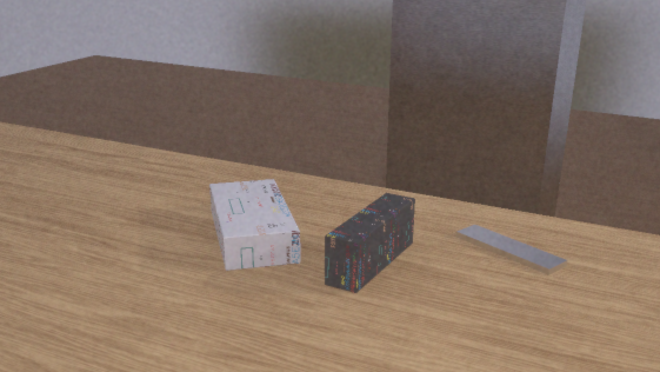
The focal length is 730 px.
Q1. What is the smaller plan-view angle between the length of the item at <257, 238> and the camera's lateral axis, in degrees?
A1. 77

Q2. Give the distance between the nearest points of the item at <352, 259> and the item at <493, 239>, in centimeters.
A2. 4.5

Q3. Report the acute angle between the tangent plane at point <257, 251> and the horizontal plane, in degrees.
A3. 90

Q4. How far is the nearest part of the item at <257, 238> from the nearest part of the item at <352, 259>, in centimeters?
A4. 3.8

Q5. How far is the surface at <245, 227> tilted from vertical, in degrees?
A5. 90

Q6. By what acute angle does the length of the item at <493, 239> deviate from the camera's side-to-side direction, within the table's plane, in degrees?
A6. 50

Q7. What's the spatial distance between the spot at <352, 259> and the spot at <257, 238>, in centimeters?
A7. 9.0

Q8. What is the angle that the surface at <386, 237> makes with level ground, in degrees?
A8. 90

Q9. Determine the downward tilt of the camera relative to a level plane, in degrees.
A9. 20

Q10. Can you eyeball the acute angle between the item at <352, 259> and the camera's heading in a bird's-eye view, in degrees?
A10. 30

